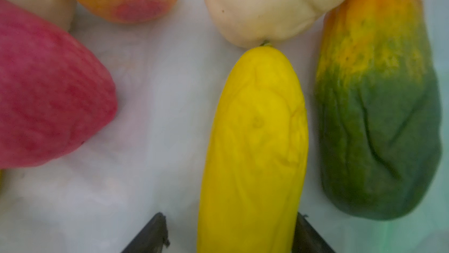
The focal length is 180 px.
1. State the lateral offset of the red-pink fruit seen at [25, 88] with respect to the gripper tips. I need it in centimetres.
Just about 7.3 centimetres left.
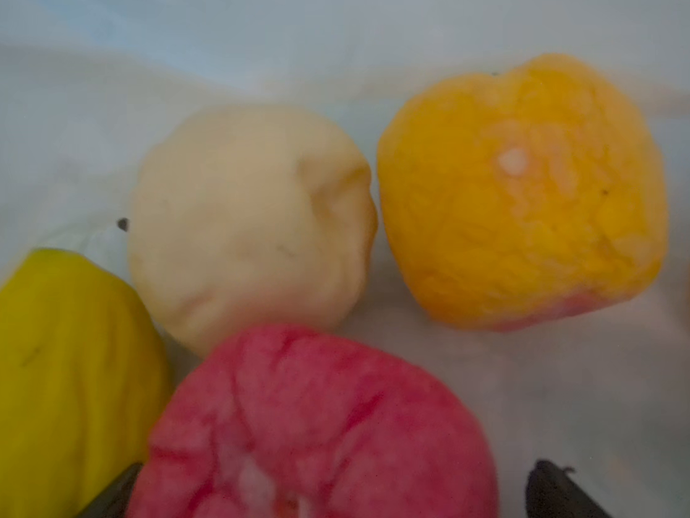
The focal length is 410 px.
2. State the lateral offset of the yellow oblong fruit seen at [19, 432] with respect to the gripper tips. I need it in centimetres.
Just about 6.9 centimetres left.
